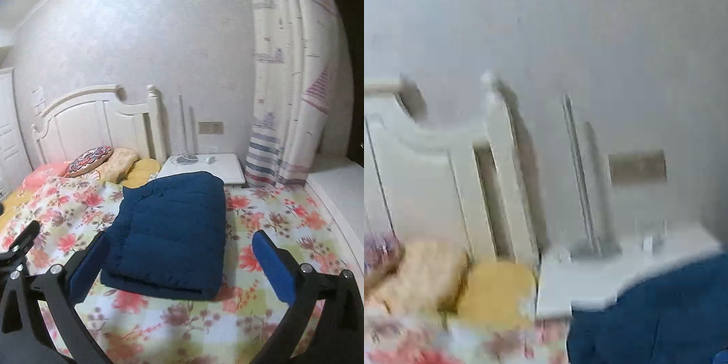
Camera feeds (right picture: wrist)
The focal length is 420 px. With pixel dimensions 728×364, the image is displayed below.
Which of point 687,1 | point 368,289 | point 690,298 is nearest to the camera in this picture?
point 690,298

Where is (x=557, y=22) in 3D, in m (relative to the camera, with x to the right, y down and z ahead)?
(0.036, -0.485, 1.227)

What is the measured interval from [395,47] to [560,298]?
0.92 m

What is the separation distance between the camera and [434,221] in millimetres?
1313

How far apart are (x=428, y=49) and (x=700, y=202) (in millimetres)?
994

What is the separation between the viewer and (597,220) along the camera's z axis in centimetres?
134.0

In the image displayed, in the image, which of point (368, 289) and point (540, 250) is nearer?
point (368, 289)

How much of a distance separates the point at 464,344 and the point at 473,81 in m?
0.88

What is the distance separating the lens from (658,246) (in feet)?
3.93

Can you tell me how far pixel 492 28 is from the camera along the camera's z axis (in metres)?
1.24

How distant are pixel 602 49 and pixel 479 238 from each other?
2.285 feet

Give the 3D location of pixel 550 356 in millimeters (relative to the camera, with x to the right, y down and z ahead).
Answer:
(7, 234, 537)

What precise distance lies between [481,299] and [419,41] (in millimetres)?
813

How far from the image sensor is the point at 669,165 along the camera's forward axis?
130.0cm

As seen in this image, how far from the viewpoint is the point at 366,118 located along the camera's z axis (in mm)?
1240

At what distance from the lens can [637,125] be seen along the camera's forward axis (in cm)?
128.0

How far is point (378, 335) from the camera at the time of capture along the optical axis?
563mm

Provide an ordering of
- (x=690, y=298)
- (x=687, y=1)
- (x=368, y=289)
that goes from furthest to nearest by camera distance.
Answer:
(x=687, y=1), (x=368, y=289), (x=690, y=298)

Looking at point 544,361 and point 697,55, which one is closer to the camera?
point 544,361

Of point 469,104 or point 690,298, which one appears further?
point 469,104

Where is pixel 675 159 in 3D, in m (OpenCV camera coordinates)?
(0.407, -0.076, 1.296)

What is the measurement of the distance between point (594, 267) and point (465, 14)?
33.51 inches

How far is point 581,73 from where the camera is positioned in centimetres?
125.4
